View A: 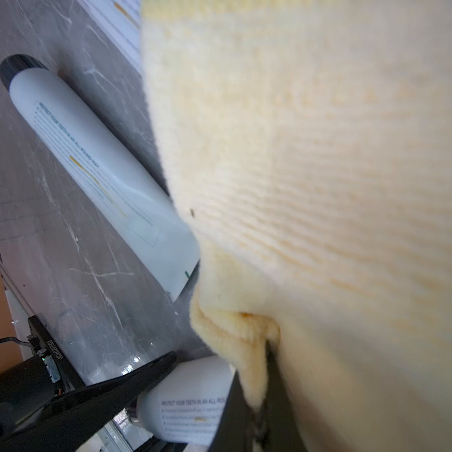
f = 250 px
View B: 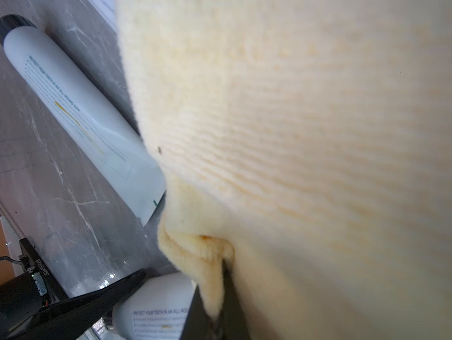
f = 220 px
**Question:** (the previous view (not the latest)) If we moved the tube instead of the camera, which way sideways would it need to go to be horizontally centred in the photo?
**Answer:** right

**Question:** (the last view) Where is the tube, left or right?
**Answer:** left

